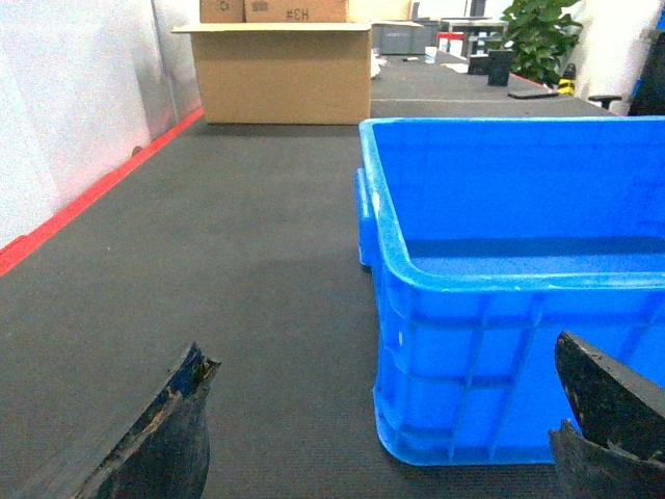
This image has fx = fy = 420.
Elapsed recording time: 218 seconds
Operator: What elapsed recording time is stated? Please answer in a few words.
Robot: 218 seconds
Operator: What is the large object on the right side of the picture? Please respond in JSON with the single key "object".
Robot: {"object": "blue plastic bin"}
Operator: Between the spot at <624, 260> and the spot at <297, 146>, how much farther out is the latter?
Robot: 459 millimeters.
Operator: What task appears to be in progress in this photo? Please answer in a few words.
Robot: Possibly reaching toward a container
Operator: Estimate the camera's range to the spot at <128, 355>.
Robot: 402 millimeters.
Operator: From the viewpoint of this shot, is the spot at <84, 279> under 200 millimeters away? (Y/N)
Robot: N.
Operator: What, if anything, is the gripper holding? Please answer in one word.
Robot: Nothing
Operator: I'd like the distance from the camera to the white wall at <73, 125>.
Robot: 743 millimeters.
